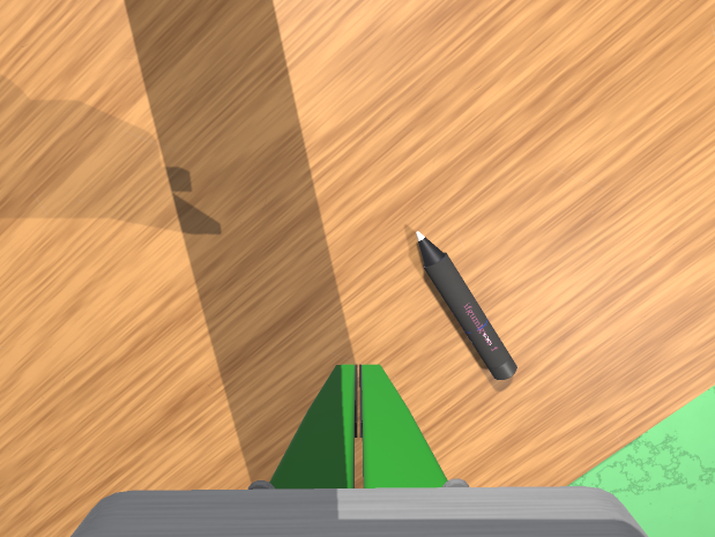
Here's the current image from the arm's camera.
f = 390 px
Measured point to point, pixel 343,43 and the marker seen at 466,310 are 6 inches apart.
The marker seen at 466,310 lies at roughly 9 inches from the camera.
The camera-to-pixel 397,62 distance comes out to 8 inches.
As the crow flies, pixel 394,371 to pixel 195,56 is 8 inches.
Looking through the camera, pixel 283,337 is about 10 inches away.
